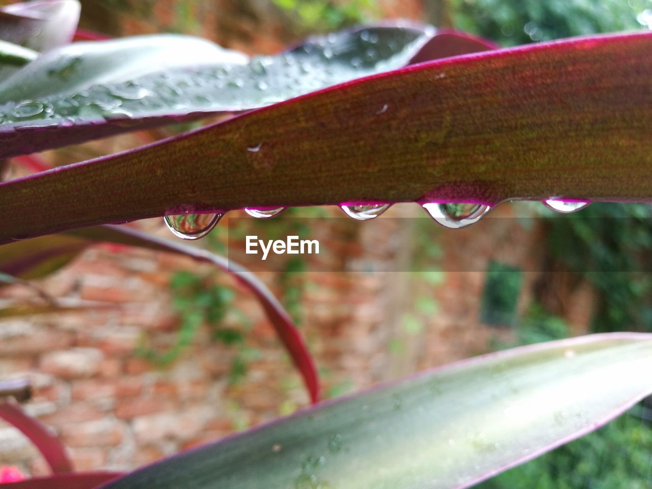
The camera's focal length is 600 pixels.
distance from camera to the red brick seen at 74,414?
208 centimetres
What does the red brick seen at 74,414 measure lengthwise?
22 centimetres
